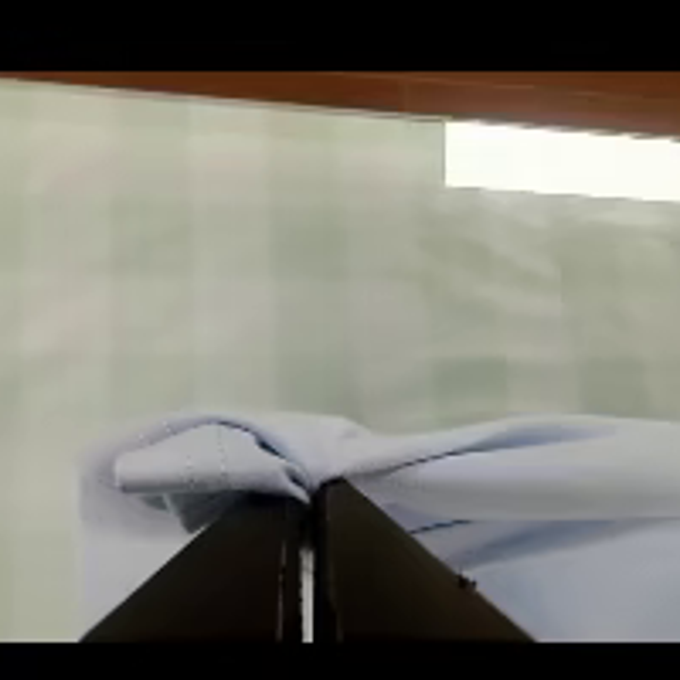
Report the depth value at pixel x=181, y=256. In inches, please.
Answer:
roughly 15.6 in
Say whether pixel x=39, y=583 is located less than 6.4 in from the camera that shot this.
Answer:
no
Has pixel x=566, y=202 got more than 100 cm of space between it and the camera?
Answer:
no
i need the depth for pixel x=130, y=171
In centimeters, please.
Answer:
roughly 40.5 cm
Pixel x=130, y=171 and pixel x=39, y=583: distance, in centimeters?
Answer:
roughly 19.9 cm
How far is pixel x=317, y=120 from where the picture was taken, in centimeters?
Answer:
roughly 44.2 cm
